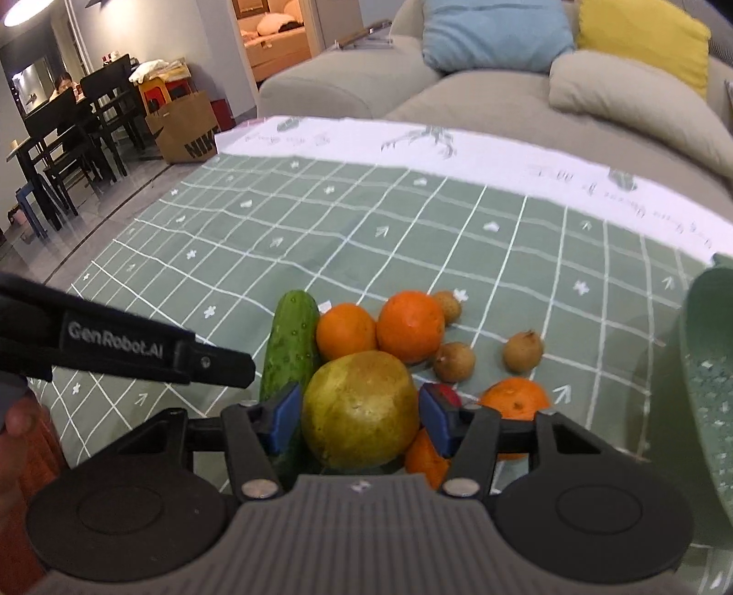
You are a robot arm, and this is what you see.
The yellow-green pear near (362, 407) lies at roughly 15.3 centimetres from the camera.
Of the spot at (358, 335) and the grey sofa near (504, 100), nearest the camera position is the spot at (358, 335).
The actual distance between the yellow-green pear near (362, 407) and the grey sofa near (504, 100) is close to 63.3 centimetres.
Measured in 3D, the distance from the spot at (117, 73) to the spot at (358, 335) is 275.0 centimetres.
The camera is separated from the spot at (644, 386) by 17.9 centimetres.
